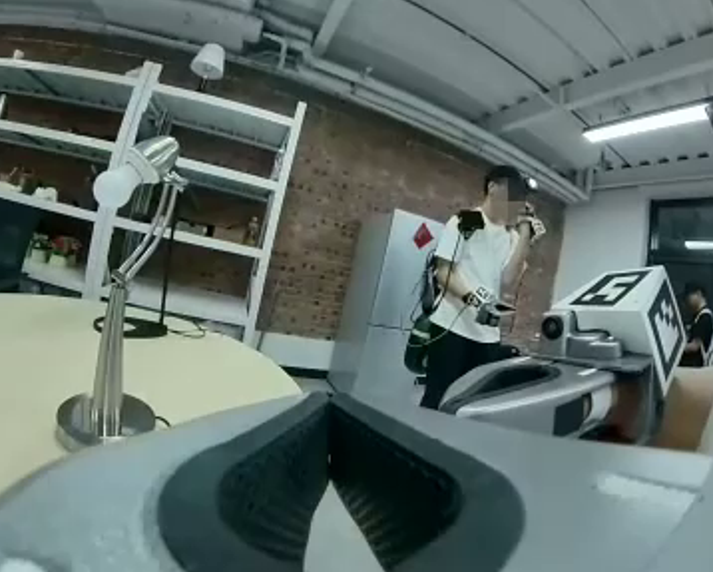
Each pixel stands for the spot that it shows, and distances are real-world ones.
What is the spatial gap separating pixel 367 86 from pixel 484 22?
996 millimetres

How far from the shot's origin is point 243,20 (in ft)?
4.842

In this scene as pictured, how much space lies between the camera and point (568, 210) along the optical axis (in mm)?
3678

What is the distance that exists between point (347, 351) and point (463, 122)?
2178mm

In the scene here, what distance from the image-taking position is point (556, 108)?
2.009 metres

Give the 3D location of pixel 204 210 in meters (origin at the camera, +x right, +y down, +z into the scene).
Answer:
(-1.153, -0.565, 2.045)

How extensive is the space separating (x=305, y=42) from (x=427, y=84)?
122.6cm

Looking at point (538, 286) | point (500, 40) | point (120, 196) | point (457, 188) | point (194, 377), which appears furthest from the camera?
point (538, 286)

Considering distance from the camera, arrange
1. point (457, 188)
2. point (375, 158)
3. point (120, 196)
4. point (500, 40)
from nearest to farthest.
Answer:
point (120, 196) < point (500, 40) < point (375, 158) < point (457, 188)

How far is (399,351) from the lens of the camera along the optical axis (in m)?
2.218

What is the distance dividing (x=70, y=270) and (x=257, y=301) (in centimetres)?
126.6

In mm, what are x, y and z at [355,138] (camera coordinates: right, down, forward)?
(12, -1295, 2452)

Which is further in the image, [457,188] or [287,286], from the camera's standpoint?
[457,188]

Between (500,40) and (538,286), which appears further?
(538,286)

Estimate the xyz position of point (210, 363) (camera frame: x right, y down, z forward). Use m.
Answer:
(-0.365, 0.204, 0.700)

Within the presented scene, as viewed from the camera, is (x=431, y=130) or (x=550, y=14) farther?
(x=431, y=130)

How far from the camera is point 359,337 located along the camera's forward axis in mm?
2185

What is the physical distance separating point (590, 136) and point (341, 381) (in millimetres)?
2822

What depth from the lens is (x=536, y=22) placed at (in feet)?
4.587

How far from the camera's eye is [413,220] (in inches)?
82.29

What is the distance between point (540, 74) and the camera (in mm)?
1885

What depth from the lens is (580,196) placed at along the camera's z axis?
318.5 cm

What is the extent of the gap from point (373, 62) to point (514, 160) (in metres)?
1.741
